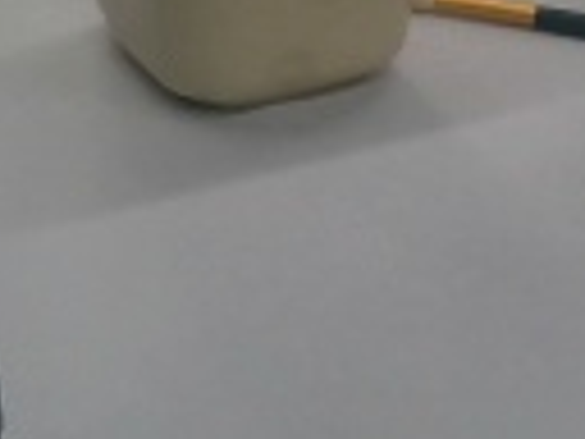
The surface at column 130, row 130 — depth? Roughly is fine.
Approx. 28 centimeters
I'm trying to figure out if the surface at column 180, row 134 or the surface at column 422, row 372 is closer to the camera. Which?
The surface at column 422, row 372
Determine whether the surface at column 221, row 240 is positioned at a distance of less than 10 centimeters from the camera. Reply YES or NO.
NO
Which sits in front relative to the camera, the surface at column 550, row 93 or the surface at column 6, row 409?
The surface at column 6, row 409
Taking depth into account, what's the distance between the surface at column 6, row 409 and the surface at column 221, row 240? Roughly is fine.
Approx. 7 centimeters
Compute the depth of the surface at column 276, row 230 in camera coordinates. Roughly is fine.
Approx. 25 centimeters
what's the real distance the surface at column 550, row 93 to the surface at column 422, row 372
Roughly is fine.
Approx. 14 centimeters
